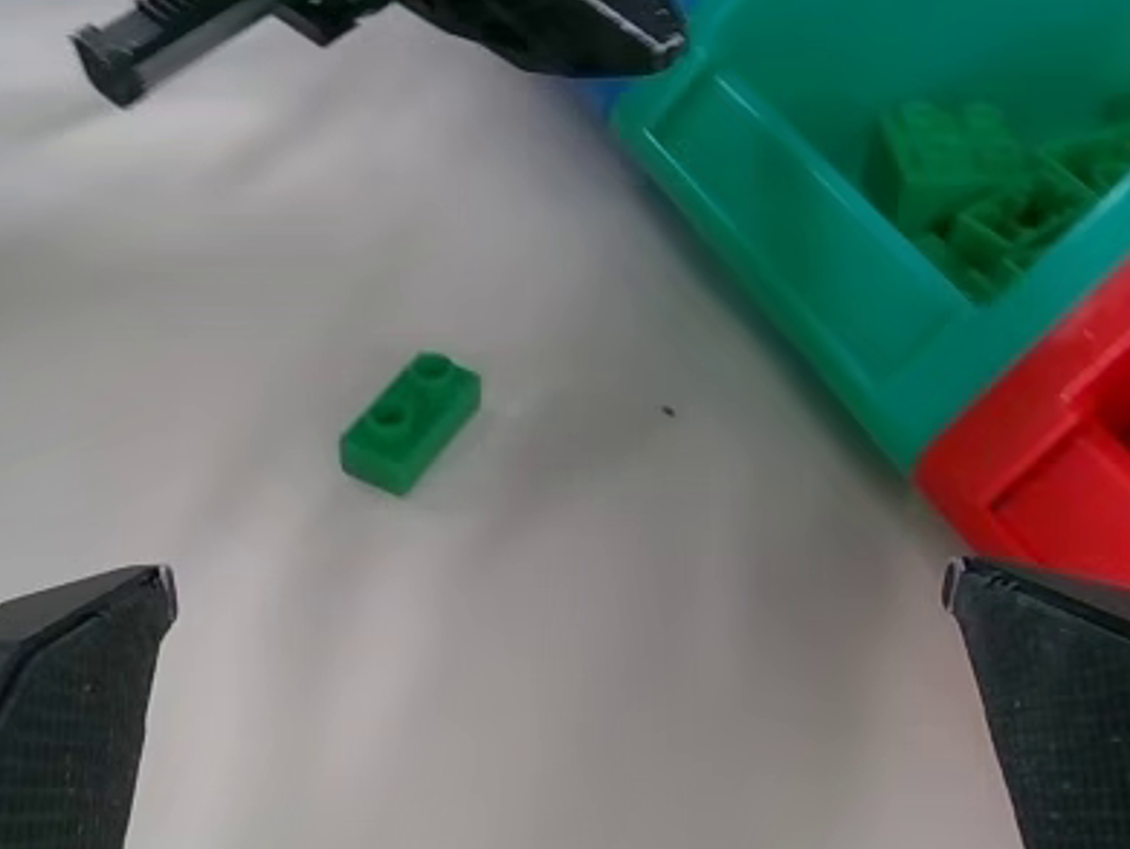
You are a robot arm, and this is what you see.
Width-wise, the green block seen at 407,424 comes in at 1.8 cm.
Measured along its longest side, the green block seen at 407,424 is about 3.2 cm.
